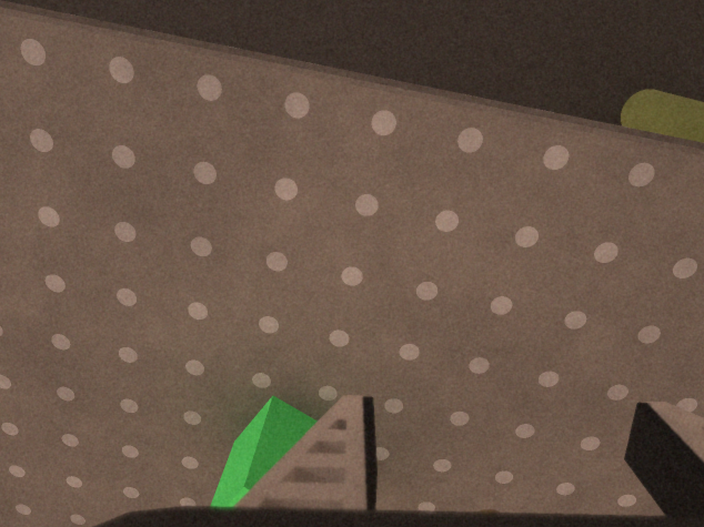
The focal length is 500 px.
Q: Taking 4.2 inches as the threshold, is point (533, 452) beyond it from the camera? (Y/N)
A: Y
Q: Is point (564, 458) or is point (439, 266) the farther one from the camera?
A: point (564, 458)
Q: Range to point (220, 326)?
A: about 9 inches
